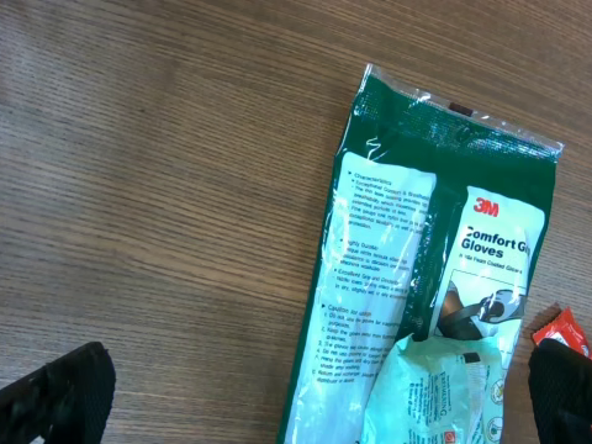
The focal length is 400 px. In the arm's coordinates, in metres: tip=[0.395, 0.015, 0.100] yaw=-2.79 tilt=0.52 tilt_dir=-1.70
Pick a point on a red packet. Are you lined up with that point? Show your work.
Red packet: pixel (561, 331)
Where the gripper would land: (265, 290)
Error right in the image ≈ 0.184 m
Error up in the image ≈ -0.031 m
Image right, in the arm's axes = (cos(yaw), sin(yaw)) = (cos(-2.79), sin(-2.79)) = (-0.939, -0.344)
Image up, in the arm's axes = (-sin(yaw), cos(yaw)) = (0.344, -0.939)
Move = error right · image right + error up · image up = 0.184 · (-0.939, -0.344) + (-0.031) · (0.344, -0.939) = (-0.183, -0.034) m
Target = tip + move = (0.395, 0.015) + (-0.183, -0.034) = (0.212, -0.019) m
Length of the move = √((-0.183)² + (-0.034)²) = 0.186 m
Lined up (within 0.02 m)? 0.186 ≥ 0.02, so no
